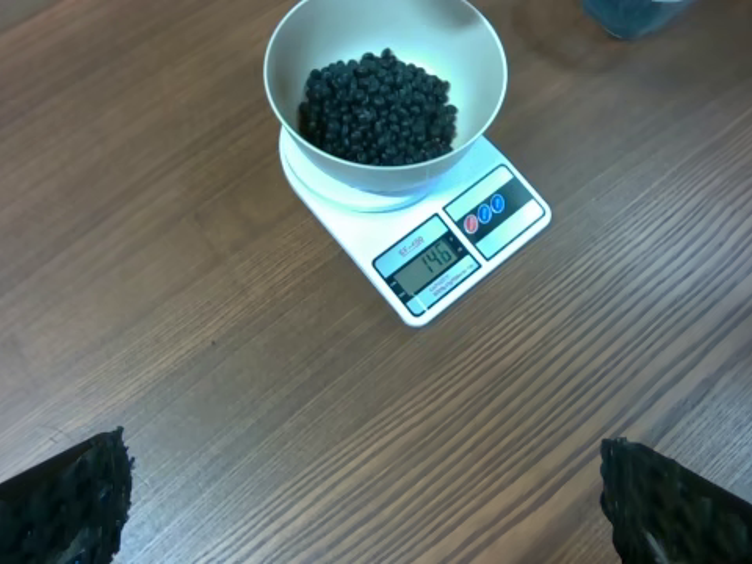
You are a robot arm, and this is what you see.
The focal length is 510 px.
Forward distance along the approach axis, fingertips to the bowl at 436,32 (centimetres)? 37 cm
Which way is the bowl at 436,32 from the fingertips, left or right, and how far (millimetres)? right 46 mm
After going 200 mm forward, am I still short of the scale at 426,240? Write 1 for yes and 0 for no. 1
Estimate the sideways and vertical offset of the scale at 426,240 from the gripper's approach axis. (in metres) right 0.04 m, down 0.07 m
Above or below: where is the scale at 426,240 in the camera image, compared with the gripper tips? above
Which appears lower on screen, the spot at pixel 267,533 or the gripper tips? the spot at pixel 267,533
